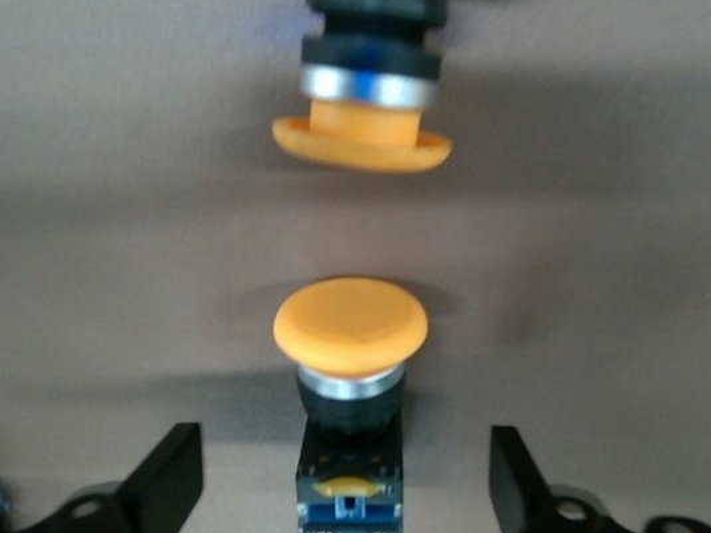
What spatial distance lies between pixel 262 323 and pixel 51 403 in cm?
7.8

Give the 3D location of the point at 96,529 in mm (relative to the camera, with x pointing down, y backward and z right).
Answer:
(52, -105, -51)

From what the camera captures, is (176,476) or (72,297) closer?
(176,476)

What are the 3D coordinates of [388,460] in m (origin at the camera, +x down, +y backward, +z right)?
(0.050, -0.134, 0.009)

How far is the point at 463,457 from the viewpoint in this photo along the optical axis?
0.570 ft

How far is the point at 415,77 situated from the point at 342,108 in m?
0.015

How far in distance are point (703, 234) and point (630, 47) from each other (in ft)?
0.185

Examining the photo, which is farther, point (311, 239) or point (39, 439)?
point (39, 439)

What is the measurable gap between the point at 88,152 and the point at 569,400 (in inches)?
6.23

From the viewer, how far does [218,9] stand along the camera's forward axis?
12.0cm

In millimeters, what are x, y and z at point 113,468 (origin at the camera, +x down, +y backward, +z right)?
(70, -184, -84)

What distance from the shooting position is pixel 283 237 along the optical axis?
0.471 ft

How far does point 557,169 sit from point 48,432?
0.596 feet

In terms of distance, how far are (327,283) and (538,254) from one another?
0.059 metres

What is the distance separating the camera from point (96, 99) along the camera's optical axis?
0.431 feet

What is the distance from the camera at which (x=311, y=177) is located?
0.136m

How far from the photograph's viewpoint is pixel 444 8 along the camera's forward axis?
9.7 cm

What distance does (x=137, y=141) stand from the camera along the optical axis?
0.443 feet

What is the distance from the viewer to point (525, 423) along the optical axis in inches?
6.55

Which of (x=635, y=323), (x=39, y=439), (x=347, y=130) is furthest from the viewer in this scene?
(x=39, y=439)

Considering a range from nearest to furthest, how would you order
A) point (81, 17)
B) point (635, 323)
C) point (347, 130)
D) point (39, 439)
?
point (347, 130) < point (81, 17) < point (635, 323) < point (39, 439)

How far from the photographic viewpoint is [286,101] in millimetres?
128

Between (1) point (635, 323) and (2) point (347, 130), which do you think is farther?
(1) point (635, 323)
